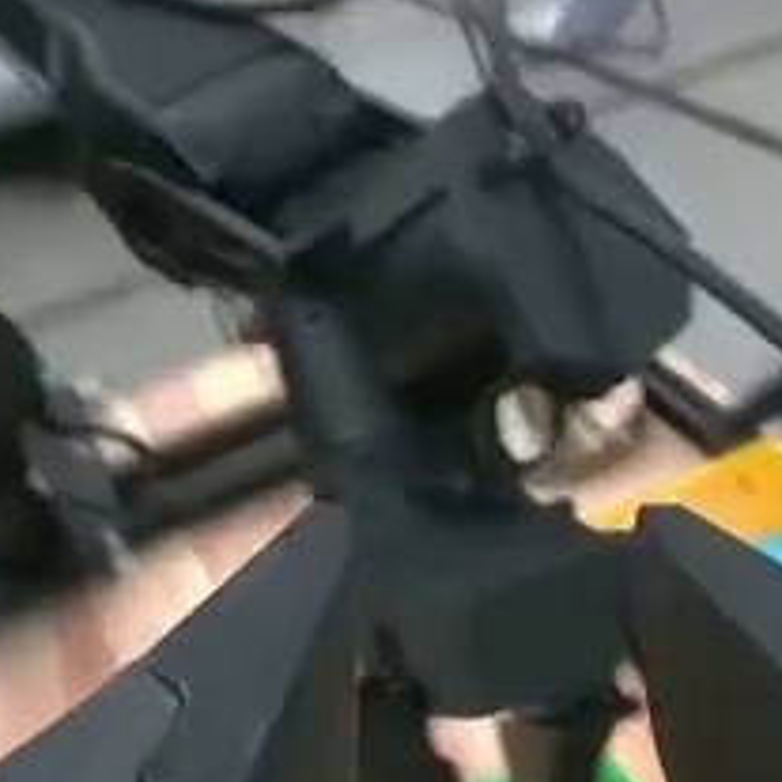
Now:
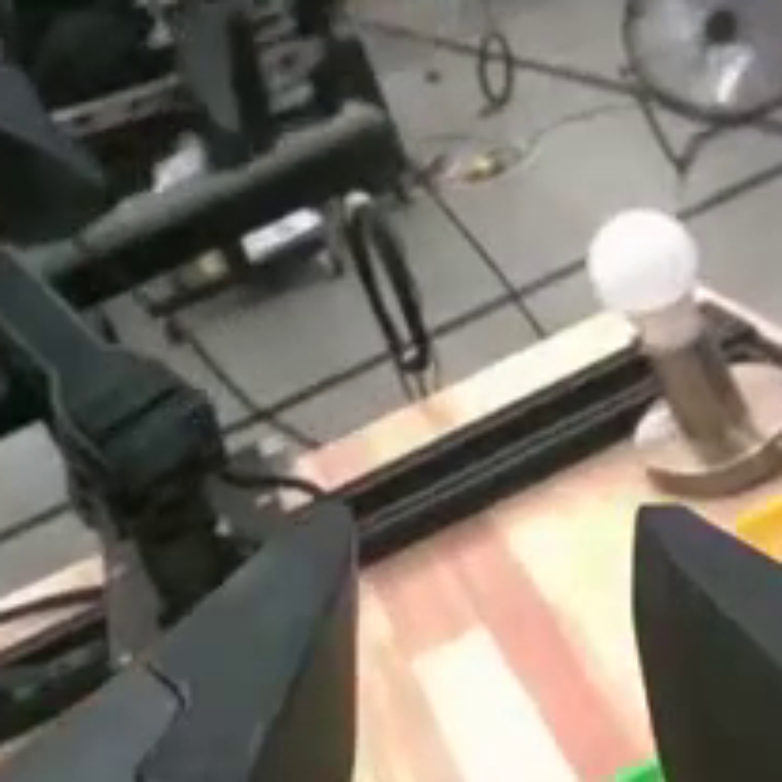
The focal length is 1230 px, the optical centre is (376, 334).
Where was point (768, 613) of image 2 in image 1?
on the gripper
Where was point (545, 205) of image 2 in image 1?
hidden
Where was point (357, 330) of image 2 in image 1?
hidden
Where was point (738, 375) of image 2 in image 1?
hidden
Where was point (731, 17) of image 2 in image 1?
out of view
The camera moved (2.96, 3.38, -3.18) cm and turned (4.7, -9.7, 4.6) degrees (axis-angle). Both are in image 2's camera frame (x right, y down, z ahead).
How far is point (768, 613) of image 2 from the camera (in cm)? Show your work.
Match in image 1: it moves with the camera, so can't triangulate
Estimated depth ≈ 8.1 cm
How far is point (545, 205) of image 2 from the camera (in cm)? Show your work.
Match in image 1: hidden, so can't triangulate
Estimated depth ≈ 340.3 cm
